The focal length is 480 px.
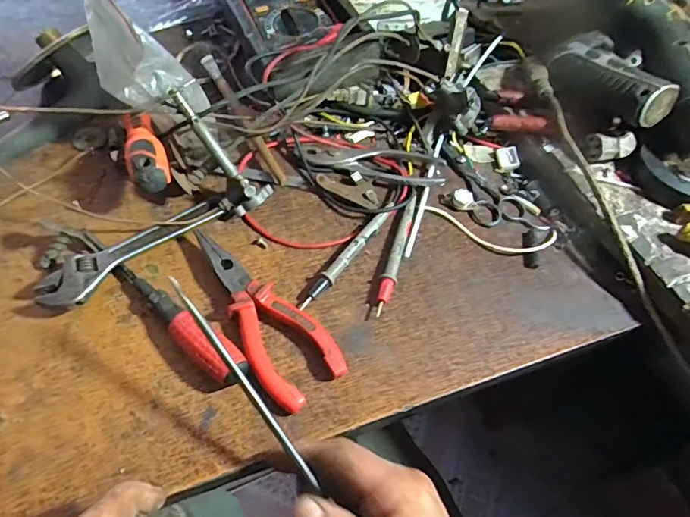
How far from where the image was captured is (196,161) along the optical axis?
0.391 meters

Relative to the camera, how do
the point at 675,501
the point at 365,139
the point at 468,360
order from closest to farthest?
the point at 468,360, the point at 365,139, the point at 675,501

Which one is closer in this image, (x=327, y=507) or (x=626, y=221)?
(x=327, y=507)

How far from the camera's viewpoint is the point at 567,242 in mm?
414

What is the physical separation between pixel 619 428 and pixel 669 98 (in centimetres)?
76.6

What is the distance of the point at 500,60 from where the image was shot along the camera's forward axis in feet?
1.775

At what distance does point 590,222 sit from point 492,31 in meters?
0.249

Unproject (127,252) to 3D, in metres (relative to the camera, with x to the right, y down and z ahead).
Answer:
(-0.155, -0.004, 0.342)

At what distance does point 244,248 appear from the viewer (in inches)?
14.49

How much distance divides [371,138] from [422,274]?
15.8 centimetres

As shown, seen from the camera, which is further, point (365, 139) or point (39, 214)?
point (365, 139)

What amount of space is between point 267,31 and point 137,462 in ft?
1.289

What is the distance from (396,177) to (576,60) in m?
0.205

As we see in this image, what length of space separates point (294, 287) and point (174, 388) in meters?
0.107

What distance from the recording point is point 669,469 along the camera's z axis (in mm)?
905

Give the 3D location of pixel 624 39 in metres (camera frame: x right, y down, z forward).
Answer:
(0.294, -0.230, 0.503)

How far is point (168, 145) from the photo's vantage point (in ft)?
1.208

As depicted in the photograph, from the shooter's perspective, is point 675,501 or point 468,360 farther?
point 675,501

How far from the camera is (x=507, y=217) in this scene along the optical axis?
42.5cm

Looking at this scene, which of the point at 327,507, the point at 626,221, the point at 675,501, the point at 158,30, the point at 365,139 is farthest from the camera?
the point at 675,501

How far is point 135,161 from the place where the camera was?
338 millimetres

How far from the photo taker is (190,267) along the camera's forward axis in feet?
1.165

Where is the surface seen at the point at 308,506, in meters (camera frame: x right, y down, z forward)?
(-0.018, 0.126, 0.243)
